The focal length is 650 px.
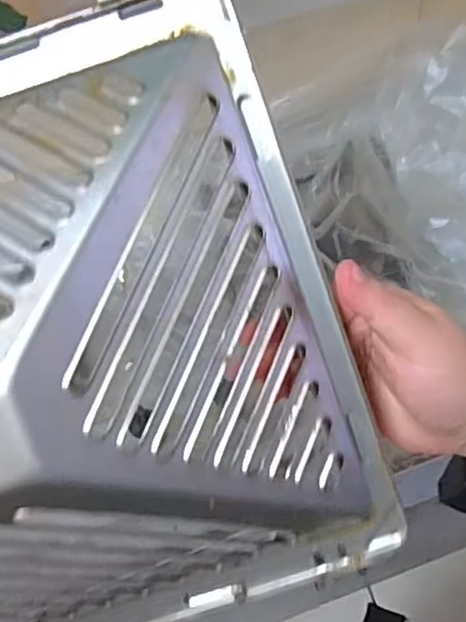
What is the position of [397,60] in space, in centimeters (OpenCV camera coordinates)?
(23.9, -36.3, 91.1)

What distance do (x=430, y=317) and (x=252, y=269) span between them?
8.8 cm

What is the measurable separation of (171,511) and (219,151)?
0.161 m

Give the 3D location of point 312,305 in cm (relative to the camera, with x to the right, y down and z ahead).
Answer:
(3.9, -0.3, 31.1)

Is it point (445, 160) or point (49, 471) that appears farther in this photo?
point (445, 160)

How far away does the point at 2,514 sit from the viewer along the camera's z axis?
0.276m

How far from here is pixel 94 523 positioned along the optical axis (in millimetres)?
293

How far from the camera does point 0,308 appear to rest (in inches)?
10.41

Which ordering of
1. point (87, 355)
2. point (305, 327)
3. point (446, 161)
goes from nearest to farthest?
point (87, 355), point (305, 327), point (446, 161)

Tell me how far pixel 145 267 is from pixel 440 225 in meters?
0.605

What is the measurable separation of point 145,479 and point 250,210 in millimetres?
125

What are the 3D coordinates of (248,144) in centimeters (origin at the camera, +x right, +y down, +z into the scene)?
(0.8, -7.6, 29.7)

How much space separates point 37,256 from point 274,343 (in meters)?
0.110

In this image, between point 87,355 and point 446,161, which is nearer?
point 87,355

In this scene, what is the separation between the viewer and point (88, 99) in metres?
0.285

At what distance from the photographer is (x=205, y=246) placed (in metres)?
0.288

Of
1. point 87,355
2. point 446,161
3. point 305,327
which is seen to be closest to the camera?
point 87,355

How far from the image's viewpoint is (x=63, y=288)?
0.870 feet

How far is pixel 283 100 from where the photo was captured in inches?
34.16

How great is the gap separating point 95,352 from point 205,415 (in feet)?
0.183

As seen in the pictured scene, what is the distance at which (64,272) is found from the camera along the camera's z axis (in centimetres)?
26.6

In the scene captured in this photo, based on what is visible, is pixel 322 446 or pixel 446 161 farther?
pixel 446 161

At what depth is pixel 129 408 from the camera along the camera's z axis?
0.900ft
